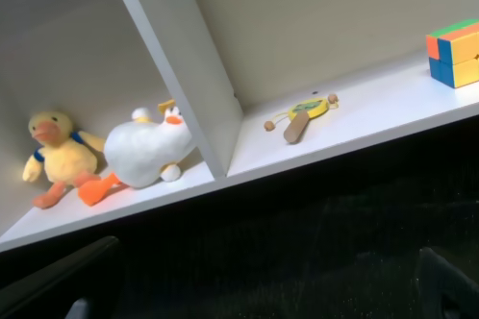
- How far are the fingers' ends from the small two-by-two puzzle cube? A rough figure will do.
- 30 cm
